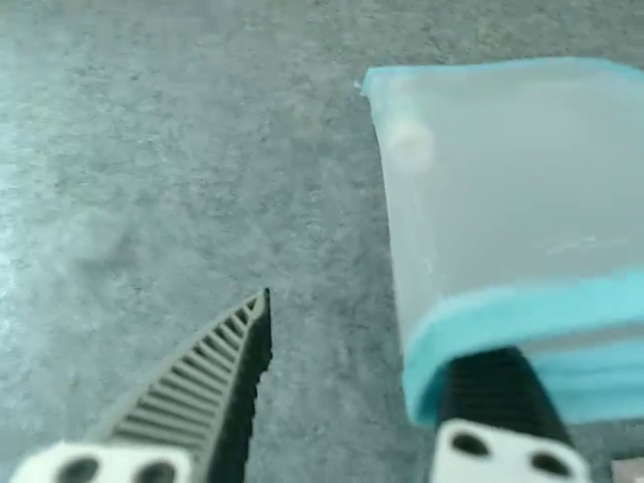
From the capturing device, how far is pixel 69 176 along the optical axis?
0.260 metres

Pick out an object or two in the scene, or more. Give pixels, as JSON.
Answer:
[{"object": "pouch", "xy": [513, 180]}]

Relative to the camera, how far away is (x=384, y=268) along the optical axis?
233 millimetres

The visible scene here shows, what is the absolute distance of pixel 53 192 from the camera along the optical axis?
0.257 metres

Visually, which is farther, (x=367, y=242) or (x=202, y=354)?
(x=367, y=242)

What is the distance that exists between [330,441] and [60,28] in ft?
0.987

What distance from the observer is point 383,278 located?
231mm

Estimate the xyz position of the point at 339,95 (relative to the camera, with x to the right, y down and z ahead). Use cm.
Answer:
(1.5, -8.5, 27.1)

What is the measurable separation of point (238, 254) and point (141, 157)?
0.084 meters

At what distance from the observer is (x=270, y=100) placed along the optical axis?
27.1cm

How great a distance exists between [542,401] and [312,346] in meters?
0.142

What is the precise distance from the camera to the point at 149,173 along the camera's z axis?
25.7 cm

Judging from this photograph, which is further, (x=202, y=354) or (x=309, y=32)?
(x=309, y=32)

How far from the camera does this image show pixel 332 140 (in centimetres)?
25.9

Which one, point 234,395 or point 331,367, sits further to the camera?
point 331,367

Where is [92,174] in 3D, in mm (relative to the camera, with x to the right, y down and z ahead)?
(-125, -36, 259)

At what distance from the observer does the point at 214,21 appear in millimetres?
291

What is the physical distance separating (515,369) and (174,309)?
0.570 feet
